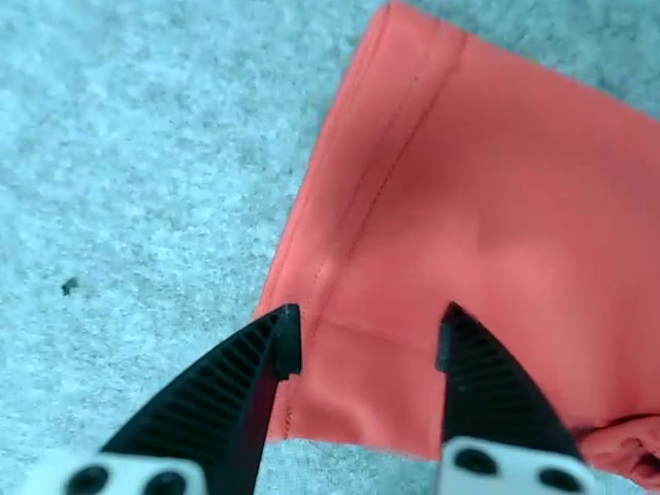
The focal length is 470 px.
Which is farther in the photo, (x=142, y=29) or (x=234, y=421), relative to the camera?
(x=142, y=29)

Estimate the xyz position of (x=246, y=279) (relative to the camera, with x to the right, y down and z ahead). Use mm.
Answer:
(-23, 12, 155)

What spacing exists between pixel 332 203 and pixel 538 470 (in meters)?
0.079

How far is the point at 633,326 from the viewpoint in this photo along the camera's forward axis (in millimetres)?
162

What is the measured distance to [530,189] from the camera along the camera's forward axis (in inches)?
5.09

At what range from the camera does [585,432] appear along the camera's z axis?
19.1 centimetres

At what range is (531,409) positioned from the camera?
3.44 inches

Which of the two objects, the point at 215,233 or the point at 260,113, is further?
the point at 215,233

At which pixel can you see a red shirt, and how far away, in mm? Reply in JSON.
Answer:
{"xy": [495, 186], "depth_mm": 128}

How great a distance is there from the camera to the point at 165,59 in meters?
0.112

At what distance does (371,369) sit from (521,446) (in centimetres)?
9.1

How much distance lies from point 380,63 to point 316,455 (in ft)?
0.595

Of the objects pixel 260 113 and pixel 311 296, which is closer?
pixel 260 113

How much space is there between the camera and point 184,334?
17.1 centimetres

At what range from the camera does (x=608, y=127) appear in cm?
11.8

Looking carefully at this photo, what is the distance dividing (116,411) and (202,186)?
0.121 meters

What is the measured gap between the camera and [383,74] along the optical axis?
4.28 inches

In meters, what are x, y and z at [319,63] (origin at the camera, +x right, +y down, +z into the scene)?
(0.000, -0.043, 0.114)
